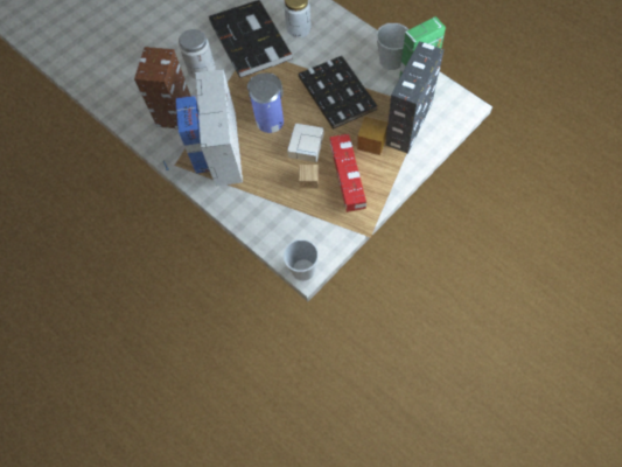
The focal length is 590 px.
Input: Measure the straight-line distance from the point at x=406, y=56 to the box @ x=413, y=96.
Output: I'd say 0.7 feet.
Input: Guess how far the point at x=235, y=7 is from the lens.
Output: The point at x=235, y=7 sits about 5.3 feet away.
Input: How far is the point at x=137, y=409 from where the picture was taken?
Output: Roughly 6.9 feet from the viewpoint.
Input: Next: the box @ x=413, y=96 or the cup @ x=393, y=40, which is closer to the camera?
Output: Going with the box.
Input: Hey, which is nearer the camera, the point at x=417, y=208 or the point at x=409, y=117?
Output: The point at x=409, y=117 is closest.
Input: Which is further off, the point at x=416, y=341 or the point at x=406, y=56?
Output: The point at x=416, y=341 is farther.
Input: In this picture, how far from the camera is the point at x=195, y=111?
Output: Roughly 4.2 feet.
